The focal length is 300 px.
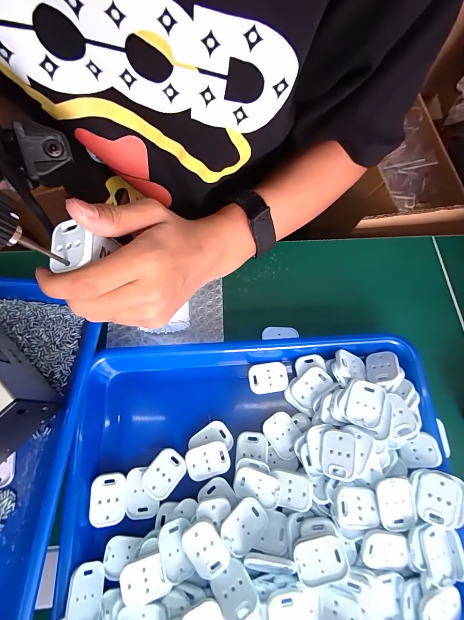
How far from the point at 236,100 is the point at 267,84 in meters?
0.022

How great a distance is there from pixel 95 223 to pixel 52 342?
18.6 cm

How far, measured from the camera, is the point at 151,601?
0.230 meters

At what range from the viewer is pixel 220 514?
25.4cm

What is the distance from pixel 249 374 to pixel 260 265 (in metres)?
0.132

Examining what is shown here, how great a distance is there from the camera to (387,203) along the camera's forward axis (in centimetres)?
42.1

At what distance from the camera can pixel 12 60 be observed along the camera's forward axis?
19.7cm

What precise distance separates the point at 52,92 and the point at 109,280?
0.475ft

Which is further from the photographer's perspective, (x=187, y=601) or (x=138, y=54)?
(x=187, y=601)

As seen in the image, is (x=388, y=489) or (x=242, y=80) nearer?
(x=242, y=80)

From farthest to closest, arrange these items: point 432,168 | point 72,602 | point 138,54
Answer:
point 432,168
point 72,602
point 138,54

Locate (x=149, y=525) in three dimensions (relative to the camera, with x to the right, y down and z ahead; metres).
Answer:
(-0.072, 0.189, 0.264)

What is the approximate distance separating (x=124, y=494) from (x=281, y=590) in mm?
149

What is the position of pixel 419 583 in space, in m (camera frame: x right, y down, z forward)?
(0.148, 0.216, 0.238)

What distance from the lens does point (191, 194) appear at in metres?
0.276

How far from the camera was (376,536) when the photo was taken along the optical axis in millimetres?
243

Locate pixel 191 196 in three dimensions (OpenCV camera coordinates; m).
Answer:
(-0.038, -0.105, 0.280)

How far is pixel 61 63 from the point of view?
20.1cm

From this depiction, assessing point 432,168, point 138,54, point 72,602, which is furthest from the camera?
point 432,168

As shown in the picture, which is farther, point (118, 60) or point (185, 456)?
point (185, 456)

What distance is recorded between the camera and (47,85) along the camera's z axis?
208mm

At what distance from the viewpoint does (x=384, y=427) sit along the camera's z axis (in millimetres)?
265

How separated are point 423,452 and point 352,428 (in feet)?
0.221
